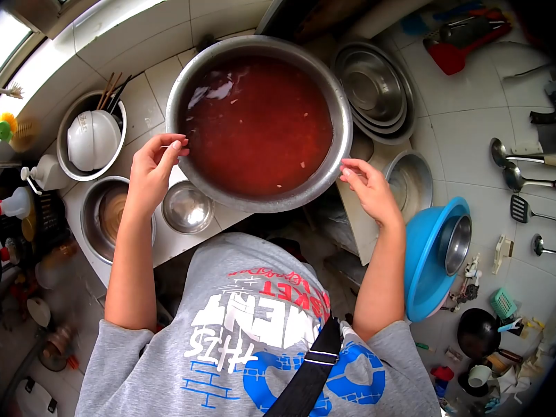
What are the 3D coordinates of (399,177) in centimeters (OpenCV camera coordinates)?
(44.7, -11.3, 69.0)

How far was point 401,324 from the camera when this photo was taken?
0.276 meters

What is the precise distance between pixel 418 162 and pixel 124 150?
2.998ft

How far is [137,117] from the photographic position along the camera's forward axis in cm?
43.6

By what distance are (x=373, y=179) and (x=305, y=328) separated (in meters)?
0.260

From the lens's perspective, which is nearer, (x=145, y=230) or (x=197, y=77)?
(x=145, y=230)

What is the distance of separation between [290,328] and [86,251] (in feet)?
1.987

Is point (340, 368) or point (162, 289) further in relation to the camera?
point (162, 289)

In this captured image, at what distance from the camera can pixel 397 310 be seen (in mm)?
312

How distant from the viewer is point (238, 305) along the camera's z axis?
26.3 cm

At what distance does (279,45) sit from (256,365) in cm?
60.2

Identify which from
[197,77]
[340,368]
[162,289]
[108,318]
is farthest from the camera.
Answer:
[162,289]

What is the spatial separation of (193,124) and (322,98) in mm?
330

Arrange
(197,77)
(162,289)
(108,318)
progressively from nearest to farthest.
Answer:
1. (108,318)
2. (197,77)
3. (162,289)

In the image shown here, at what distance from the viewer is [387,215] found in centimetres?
32.4

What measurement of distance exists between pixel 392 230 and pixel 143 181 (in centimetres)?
38.7

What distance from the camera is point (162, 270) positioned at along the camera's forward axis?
135.9 centimetres

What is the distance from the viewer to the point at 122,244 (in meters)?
0.246

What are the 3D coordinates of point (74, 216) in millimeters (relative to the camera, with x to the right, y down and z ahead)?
(-582, 20, 405)

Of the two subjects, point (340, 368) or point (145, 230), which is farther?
point (145, 230)

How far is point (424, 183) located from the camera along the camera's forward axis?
64.7cm

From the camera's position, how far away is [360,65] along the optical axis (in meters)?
0.518

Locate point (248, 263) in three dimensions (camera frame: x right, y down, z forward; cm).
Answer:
(-6.0, 11.6, 43.6)
